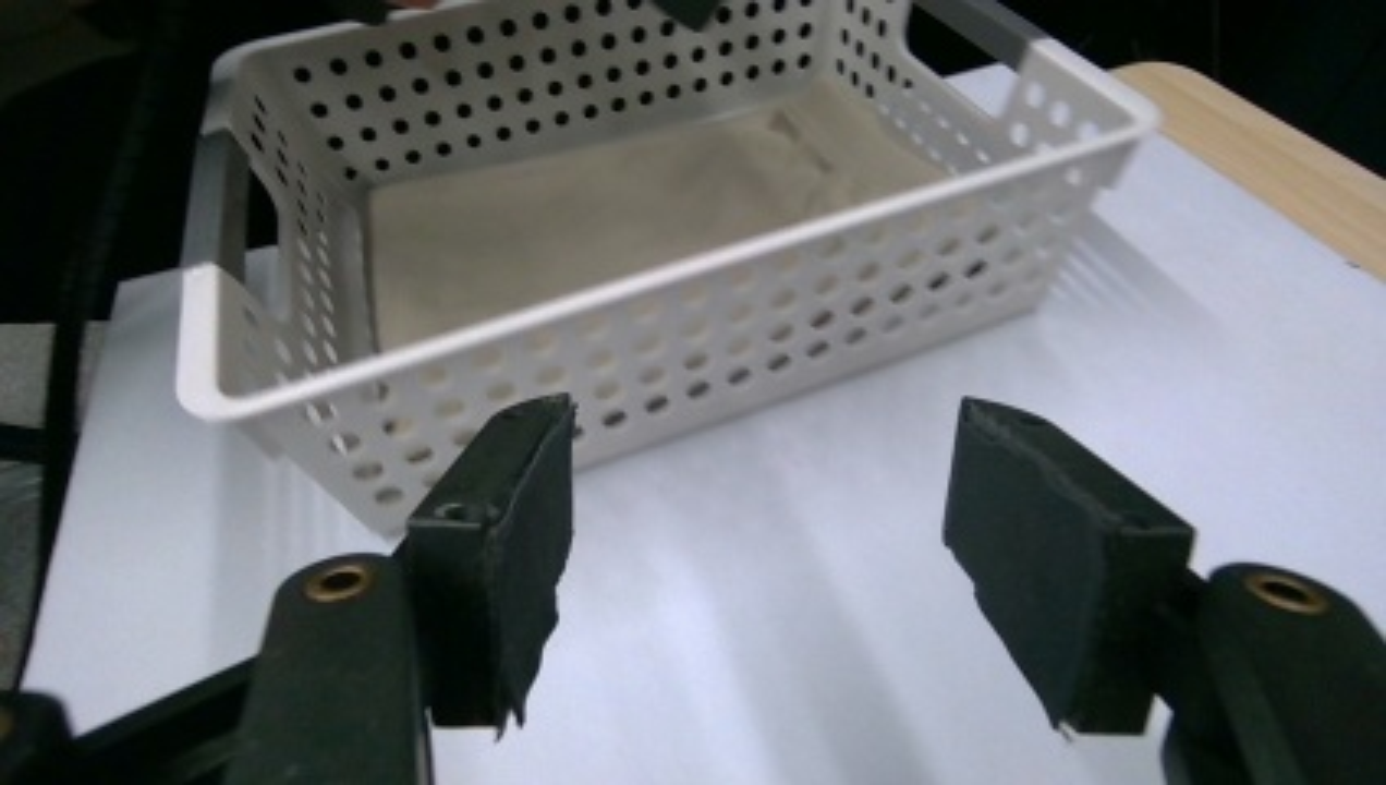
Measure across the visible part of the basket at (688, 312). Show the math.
Real size ~ 29.1 cm
Edges: (182, 316), (1151, 126)
Size in the image = sqrt((1151 - 182)**2 + (316 - 126)**2) = 987 px
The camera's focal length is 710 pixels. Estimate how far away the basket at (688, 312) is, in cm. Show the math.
Depth = focal length * real size / size in the image = 710 * 29.1 / 987 = 20.9 cm
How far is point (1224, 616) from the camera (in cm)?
6.0
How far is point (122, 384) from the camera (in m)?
0.296
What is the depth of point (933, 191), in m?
0.205
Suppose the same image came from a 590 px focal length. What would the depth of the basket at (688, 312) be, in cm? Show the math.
Depth = focal length * real size / size in the image = 590 * 29.1 / 987 = 17.4 cm
